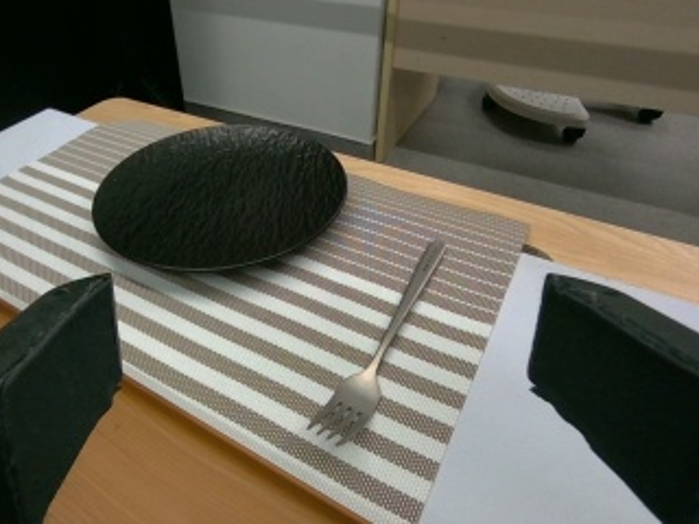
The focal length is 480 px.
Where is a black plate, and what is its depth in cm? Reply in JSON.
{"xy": [226, 195], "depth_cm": 40.7}
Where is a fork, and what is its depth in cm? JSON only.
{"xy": [348, 411], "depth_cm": 26.2}
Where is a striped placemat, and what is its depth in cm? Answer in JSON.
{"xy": [245, 339], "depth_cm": 30.2}
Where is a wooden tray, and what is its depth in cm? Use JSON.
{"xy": [160, 472], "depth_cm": 23.9}
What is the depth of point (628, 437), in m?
0.075
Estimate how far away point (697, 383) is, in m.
0.063
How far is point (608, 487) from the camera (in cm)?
22.6
